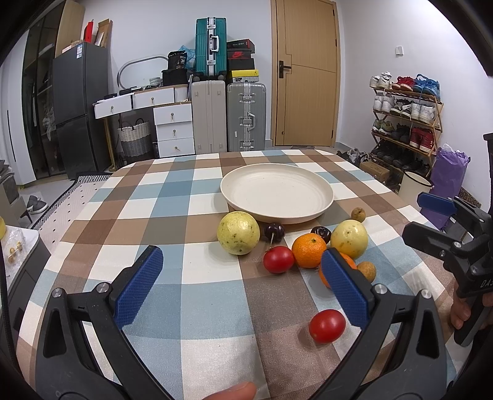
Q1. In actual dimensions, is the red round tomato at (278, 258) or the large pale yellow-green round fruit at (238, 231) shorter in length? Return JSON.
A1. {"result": "red round tomato"}

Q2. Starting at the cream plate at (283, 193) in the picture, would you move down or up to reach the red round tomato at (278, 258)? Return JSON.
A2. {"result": "down"}

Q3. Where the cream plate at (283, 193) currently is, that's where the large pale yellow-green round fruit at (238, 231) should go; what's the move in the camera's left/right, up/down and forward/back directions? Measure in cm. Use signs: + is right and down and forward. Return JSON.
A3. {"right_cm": 8, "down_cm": -4, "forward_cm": 15}

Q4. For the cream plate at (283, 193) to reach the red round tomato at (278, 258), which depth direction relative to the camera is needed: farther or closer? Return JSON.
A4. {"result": "closer"}

